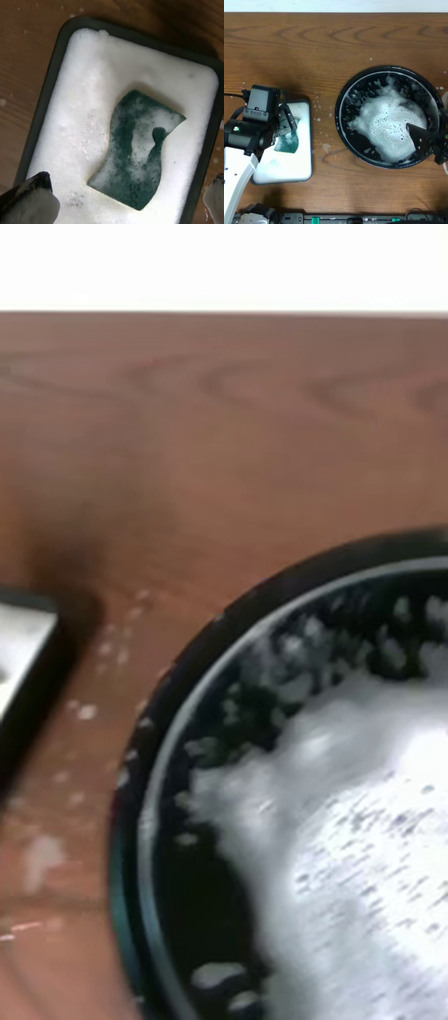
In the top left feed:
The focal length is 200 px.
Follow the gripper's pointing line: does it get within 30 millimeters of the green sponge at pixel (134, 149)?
No
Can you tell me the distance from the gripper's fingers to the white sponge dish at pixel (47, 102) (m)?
0.156 meters
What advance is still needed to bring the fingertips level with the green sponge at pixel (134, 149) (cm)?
10.4 centimeters
